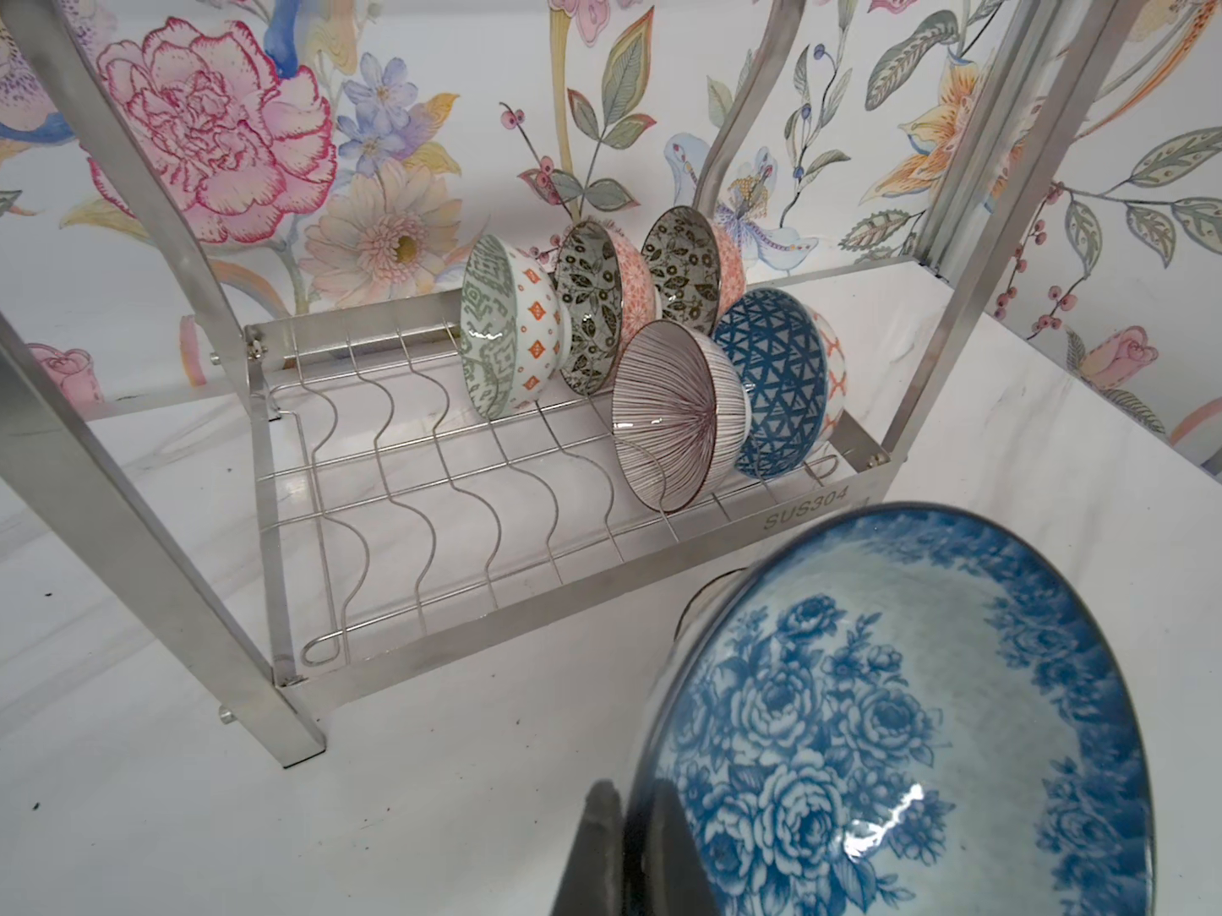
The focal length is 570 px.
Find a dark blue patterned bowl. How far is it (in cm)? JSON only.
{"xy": [764, 332], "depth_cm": 37.2}
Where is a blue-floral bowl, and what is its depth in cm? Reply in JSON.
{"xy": [893, 737], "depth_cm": 15.5}
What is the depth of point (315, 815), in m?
0.280
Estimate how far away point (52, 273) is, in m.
0.412
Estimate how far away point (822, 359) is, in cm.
33.2
